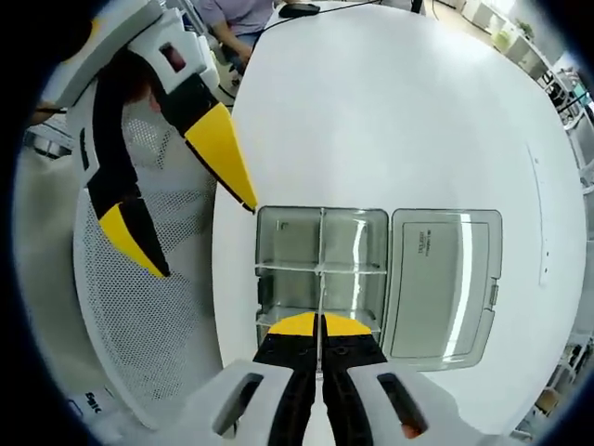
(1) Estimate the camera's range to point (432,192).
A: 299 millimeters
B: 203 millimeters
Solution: B
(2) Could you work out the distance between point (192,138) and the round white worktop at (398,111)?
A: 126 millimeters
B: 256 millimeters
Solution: B
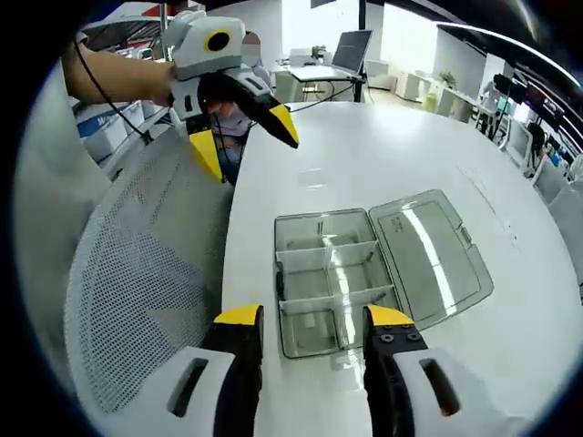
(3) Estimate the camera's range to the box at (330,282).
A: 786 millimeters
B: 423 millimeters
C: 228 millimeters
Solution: C
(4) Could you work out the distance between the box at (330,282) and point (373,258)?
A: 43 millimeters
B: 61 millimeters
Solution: B
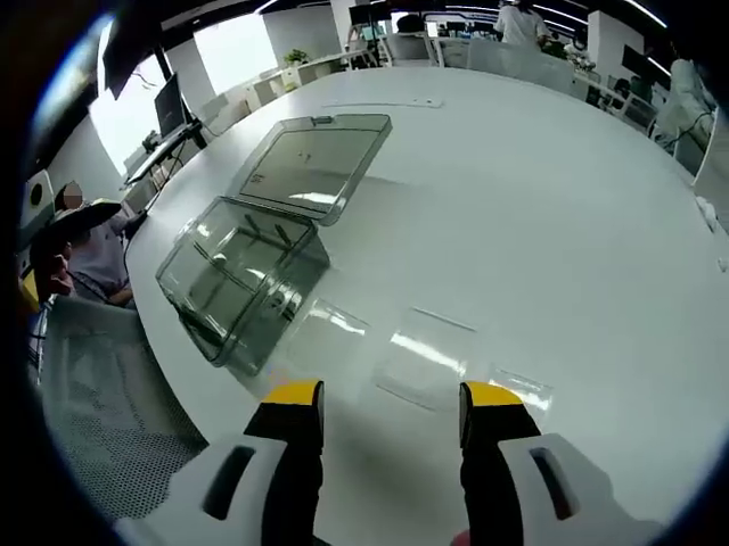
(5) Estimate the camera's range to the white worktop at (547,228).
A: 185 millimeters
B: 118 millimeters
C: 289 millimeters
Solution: A
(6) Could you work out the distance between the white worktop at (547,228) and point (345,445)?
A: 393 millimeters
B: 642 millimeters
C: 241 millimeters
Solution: C
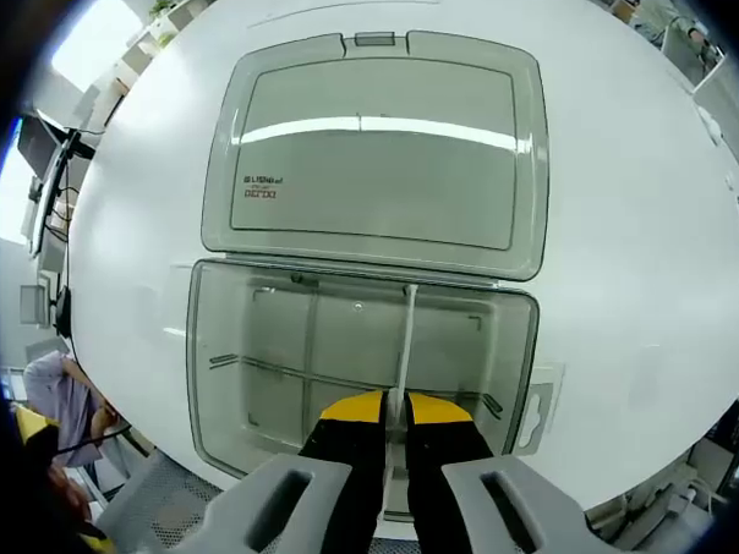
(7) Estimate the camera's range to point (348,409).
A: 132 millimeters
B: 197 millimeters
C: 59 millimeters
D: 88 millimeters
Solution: D
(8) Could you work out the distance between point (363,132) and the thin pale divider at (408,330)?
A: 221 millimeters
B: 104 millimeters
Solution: B
